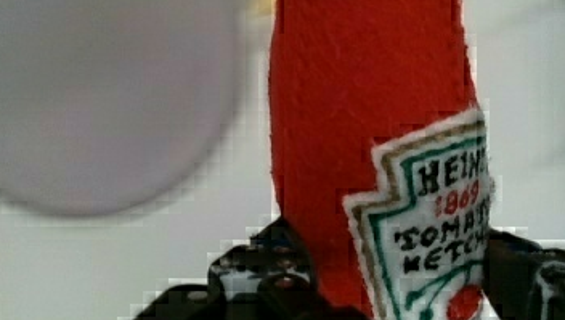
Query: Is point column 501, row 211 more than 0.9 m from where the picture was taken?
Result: No
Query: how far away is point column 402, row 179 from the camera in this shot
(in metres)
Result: Depth: 0.123 m.
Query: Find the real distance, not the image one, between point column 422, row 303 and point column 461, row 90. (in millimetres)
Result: 58 mm
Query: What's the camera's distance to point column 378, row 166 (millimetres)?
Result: 122 mm.
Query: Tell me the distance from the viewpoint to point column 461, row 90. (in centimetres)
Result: Somewhere near 12.2 cm.
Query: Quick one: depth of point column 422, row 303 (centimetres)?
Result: Roughly 13.6 cm from the viewpoint.
